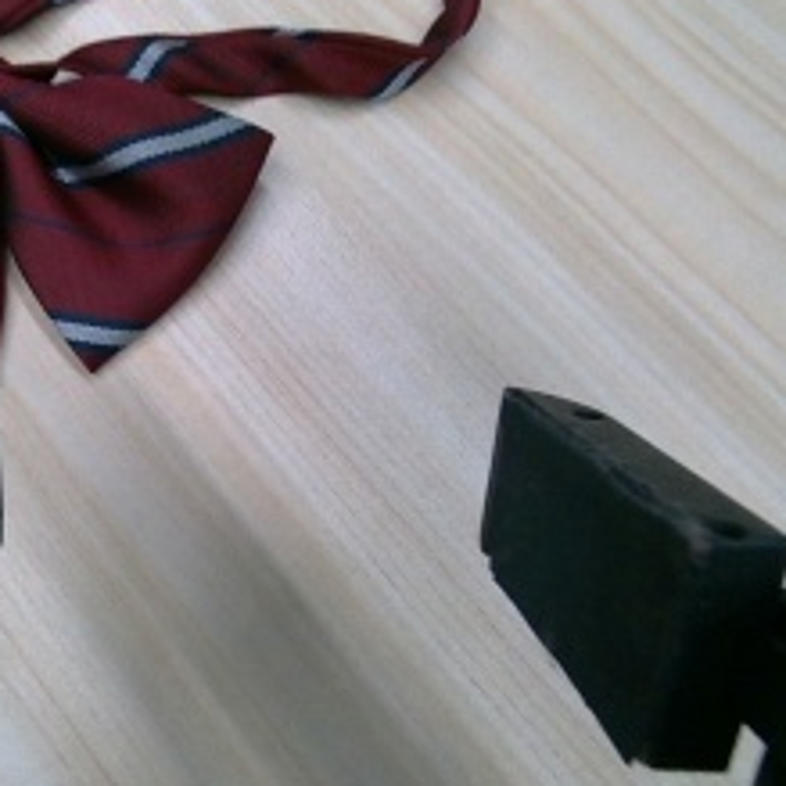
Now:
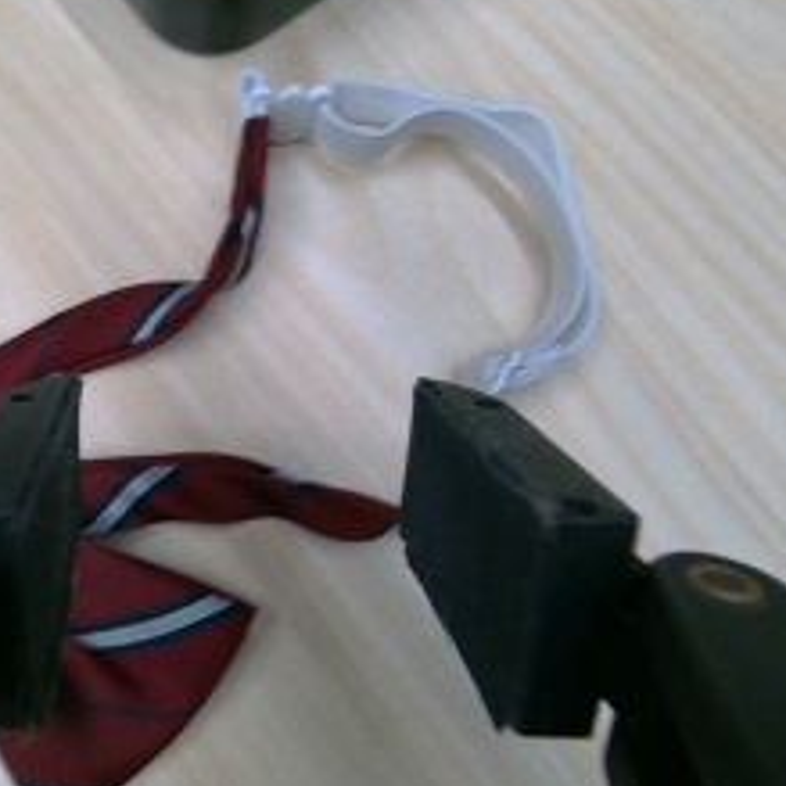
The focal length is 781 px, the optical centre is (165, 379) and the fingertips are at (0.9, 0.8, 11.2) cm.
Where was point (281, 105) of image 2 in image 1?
out of view
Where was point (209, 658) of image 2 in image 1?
[236, 172]
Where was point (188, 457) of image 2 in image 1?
[196, 38]
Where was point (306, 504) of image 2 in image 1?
[310, 55]
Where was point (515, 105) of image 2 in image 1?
out of view
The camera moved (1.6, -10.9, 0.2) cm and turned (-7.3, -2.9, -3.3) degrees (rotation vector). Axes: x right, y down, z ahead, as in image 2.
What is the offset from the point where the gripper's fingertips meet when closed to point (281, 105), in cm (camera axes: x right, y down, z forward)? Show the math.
Same point in image 1: out of view, so can't triangulate
Depth ≈ 15.8 cm
Right of the camera = (x - centre x) · depth / focal length = (281 - 165) · 15.8 / 781 = 2.3 cm
Down from the camera = (y - centre y) · depth / focal length = (105 - 379) · 15.8 / 781 = -5.5 cm
From the fingertips = (right, down, depth) - fingertips = (2.3, -5.5, 15.8) - (0.9, 0.8, 11.2) = (1.4, -6.3, 4.6) cm
Is that point where the fingertips would close? no
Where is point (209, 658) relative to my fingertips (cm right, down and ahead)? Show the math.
Same point in image 1: (236, 172)
Lens distortion: small
With the camera's turn undone = (236, 172) rotated by (7.3, 2.9, 3.3) degrees = (295, 65)
Shift in y = 65 - 658 = -593 px
Pixels from centre = 65 - 379 = -314 px
Depth = (focal length · move down - pixels from centre · move ahead) / shift = (781 · (-10.9) - (-314) · 0.2) / (-593) = (-8512.9 - (-62.8)) / (-593) = -8450.1 / (-593) = 14.2 cm
Right of the camera = (x - centre x) · depth / focal length = (209 - 165) · 14.2 / 781 = 0.8 cm
Down from the camera = (y - centre y) · depth / focal length = (658 - 379) · 14.2 / 781 = 5.1 cm
From the fingertips = (right, down, depth) - fingertips = (0.8, 5.1, 14.2) - (0.9, 0.8, 11.2) = (-0.1, 4.3, 3.0) cm
Is that point where the fingertips would close? no
